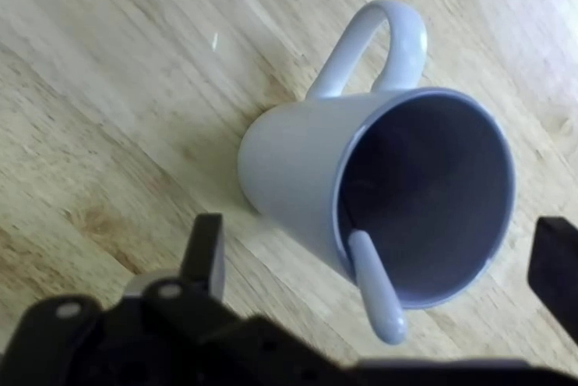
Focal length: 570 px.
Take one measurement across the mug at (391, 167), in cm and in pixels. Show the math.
Physical span ≈ 11.7 cm
Edges: (312, 85), (485, 265)
Span in the image = √((485 - 312)² + (265 - 85)²) = 250 px
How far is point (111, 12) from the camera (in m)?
0.284
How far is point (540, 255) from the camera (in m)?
0.155
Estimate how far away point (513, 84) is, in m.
0.387
